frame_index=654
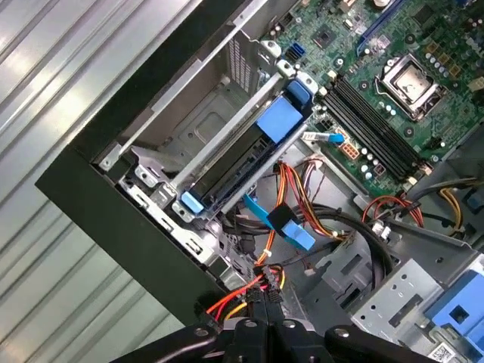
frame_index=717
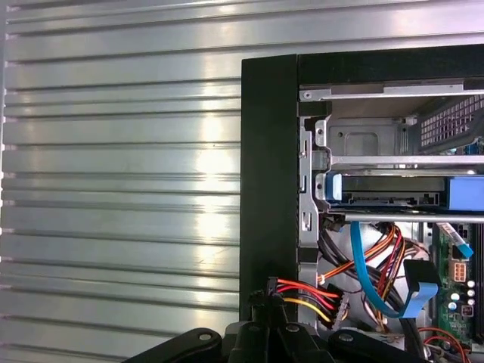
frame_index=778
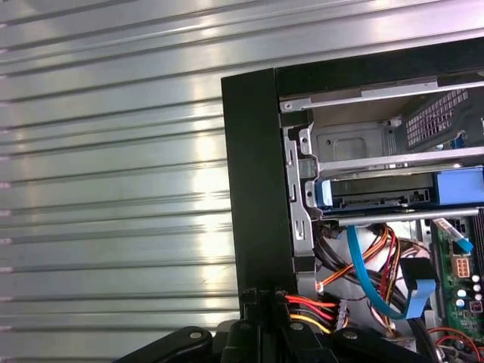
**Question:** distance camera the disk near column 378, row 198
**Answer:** It's roughly 7.8 inches from the lens.

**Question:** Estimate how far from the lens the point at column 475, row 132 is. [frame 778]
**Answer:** Depth: 8.2 inches.

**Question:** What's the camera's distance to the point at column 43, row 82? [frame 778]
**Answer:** 16.8 inches or so.

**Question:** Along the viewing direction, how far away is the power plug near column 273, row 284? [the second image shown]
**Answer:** Its depth is about 6.7 inches.

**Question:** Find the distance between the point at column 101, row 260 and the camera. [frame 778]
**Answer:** Its depth is about 15.7 inches.

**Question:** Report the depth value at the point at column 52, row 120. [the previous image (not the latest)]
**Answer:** Roughly 16.5 inches.

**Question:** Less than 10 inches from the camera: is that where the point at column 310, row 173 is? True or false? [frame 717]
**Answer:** True.

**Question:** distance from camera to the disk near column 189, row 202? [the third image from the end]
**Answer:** About 7.9 inches from the camera.

